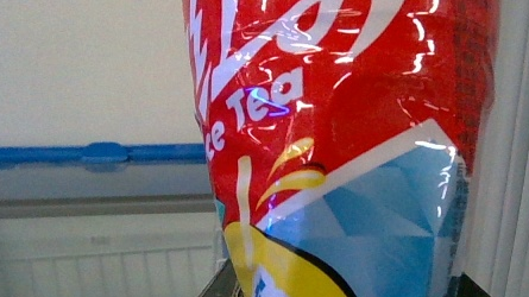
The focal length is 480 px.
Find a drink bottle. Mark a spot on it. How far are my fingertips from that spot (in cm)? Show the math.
Where the fingertips would meet: pixel (332, 264), depth ~ 10.0 cm
Drink bottle: pixel (342, 103), depth ~ 6.6 cm
Forward = object depth - fingertip depth = 6.6 - 10.0 = -3.4 cm
Right of the fingertips ~ -0.1 cm
Down from the fingertips ~ -3.0 cm
Total distance = sqrt(forward**2 + right**2 + down**2) = sqrt((-3.4)**2 + (-0.1)**2 + (-3.0)**2) = 4.5 cm
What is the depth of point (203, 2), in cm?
7.8
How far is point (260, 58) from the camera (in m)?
0.071
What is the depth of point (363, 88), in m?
0.066
